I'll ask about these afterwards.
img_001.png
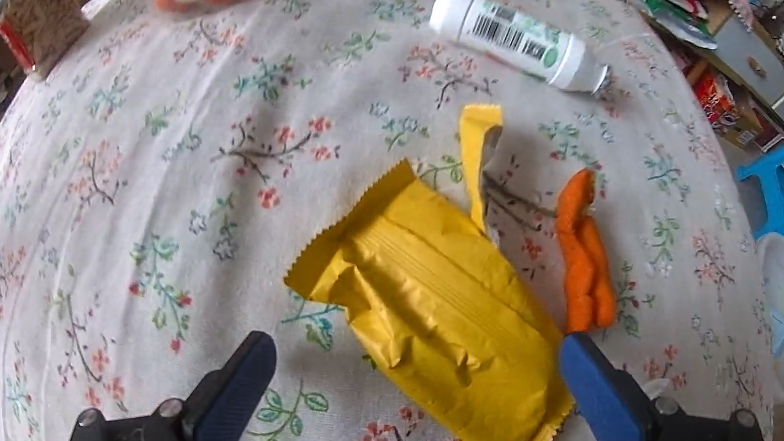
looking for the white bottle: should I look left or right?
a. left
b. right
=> b.
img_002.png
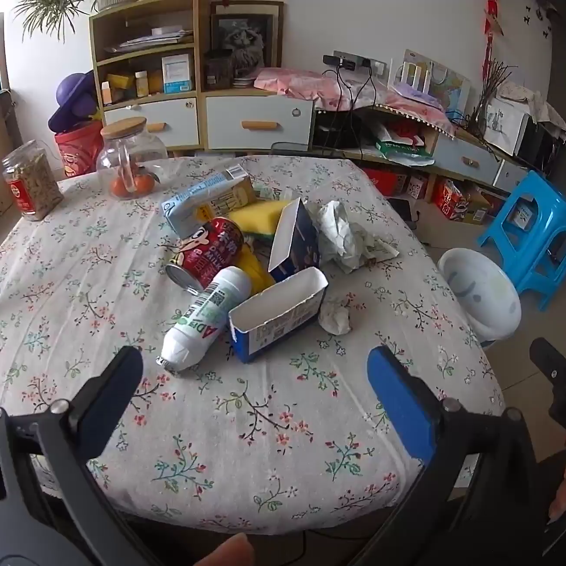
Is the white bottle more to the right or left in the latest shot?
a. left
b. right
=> a.
